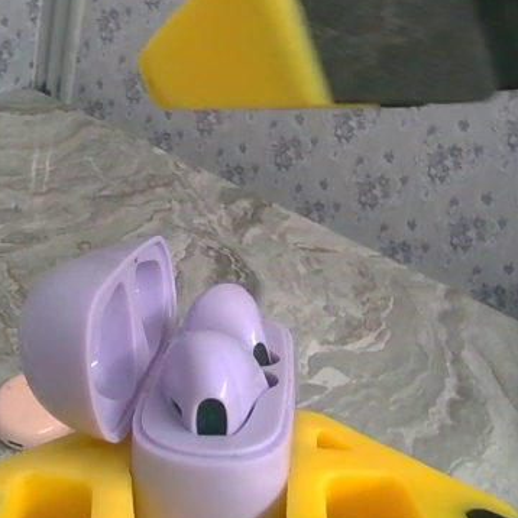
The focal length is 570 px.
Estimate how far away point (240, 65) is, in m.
0.112
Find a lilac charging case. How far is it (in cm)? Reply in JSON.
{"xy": [210, 482], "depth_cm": 6.3}
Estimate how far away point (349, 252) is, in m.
0.610
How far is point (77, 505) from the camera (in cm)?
6.8
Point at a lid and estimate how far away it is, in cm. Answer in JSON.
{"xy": [96, 339], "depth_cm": 6.9}
